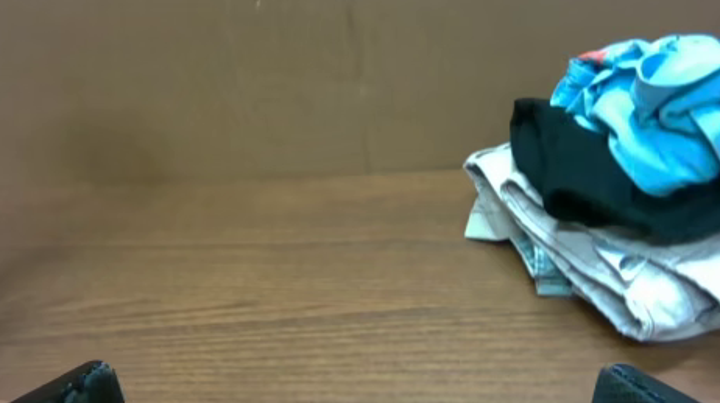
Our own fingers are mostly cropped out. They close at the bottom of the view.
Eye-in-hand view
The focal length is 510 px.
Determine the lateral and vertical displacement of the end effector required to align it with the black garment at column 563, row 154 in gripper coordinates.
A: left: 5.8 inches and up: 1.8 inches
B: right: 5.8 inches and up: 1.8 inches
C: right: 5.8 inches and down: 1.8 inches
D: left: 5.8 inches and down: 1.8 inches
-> C
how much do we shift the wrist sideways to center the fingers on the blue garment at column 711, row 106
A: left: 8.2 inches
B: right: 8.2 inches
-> B
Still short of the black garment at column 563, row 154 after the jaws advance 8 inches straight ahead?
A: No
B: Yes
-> B
